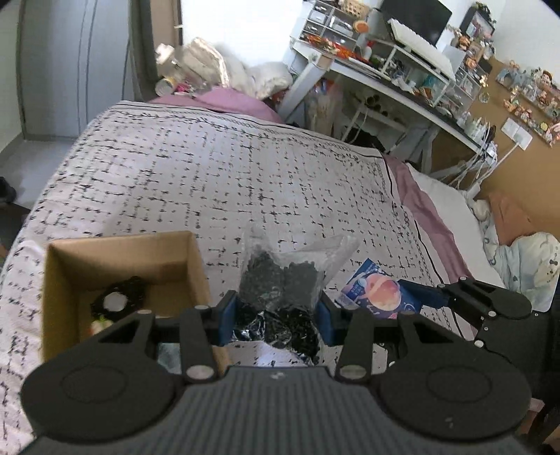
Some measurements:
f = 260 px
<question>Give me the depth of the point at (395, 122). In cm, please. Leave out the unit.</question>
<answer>98.1</answer>
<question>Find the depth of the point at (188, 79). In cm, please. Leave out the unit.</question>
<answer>69.6</answer>
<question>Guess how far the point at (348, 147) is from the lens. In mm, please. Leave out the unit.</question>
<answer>688</answer>
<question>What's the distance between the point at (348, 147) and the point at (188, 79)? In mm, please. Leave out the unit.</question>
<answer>545</answer>
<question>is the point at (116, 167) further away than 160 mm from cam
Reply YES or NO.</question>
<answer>YES</answer>
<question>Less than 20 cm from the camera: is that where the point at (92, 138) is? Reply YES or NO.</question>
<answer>NO</answer>
